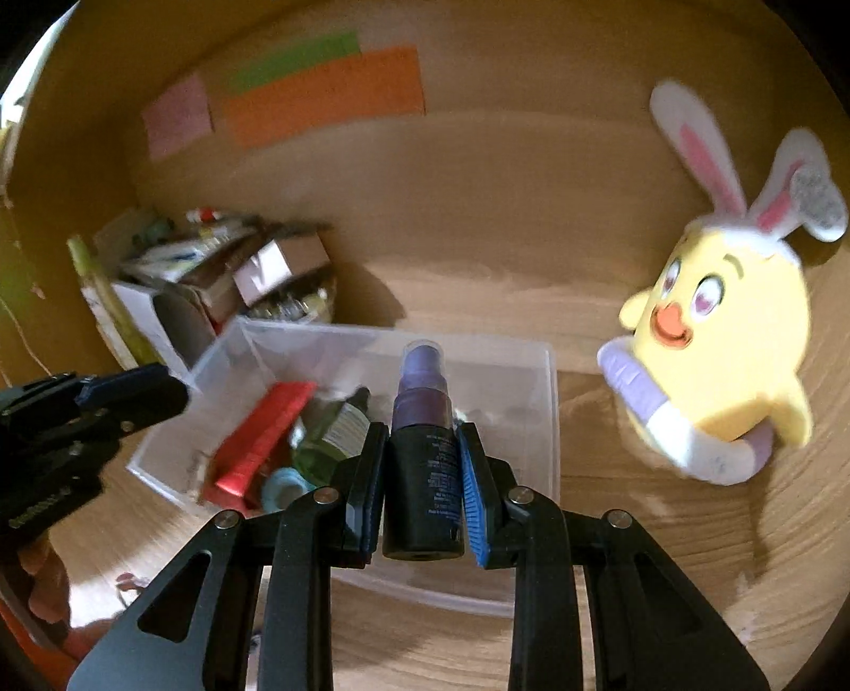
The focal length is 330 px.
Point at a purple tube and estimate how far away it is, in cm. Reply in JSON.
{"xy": [423, 402], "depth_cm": 12.1}
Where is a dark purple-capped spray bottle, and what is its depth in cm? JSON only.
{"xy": [423, 486], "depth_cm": 9.4}
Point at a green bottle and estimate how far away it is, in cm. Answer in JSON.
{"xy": [338, 437], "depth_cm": 19.1}
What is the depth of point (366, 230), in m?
0.299
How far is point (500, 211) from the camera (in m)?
0.253
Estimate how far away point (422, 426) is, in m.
0.112
